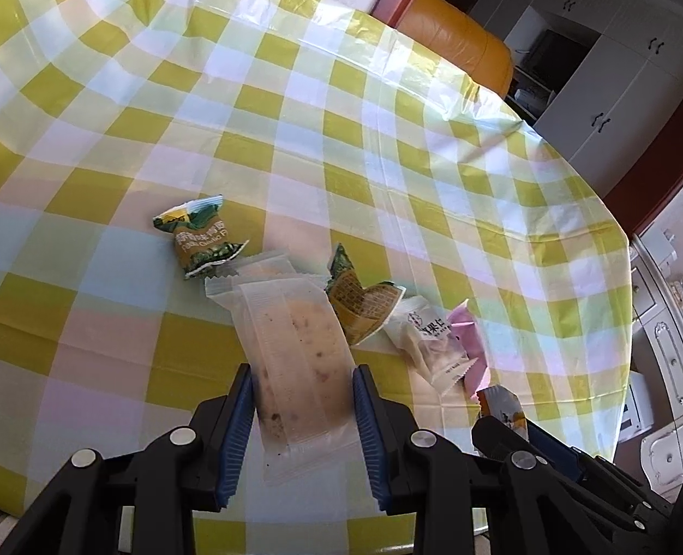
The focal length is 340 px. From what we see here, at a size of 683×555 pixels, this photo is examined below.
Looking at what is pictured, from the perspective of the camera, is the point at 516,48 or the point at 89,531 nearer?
the point at 89,531

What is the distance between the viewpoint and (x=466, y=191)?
1.534ft

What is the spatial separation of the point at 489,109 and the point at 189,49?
518 millimetres

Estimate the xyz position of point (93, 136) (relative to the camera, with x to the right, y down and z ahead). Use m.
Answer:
(-0.219, -0.132, 0.224)

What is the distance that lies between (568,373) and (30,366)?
0.53 meters

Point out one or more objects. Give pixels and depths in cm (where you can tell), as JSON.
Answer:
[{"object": "clear-wrapped biscuit packet", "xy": [295, 360]}, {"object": "orange chair", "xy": [458, 37], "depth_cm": 106.6}]

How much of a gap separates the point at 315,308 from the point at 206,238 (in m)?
0.10

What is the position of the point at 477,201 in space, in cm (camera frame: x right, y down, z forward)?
(20.3, -11.3, 46.2)

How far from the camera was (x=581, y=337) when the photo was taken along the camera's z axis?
1.273 feet

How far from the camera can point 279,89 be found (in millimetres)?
388

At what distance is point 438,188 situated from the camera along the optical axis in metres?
0.44

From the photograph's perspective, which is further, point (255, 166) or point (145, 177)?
point (255, 166)

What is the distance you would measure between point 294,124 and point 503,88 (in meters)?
1.44

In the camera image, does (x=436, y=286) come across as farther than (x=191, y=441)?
Yes

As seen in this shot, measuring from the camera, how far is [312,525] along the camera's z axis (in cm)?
14.2

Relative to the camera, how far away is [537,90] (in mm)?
2132

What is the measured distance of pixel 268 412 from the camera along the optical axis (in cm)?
10.6

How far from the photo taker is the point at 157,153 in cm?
25.0
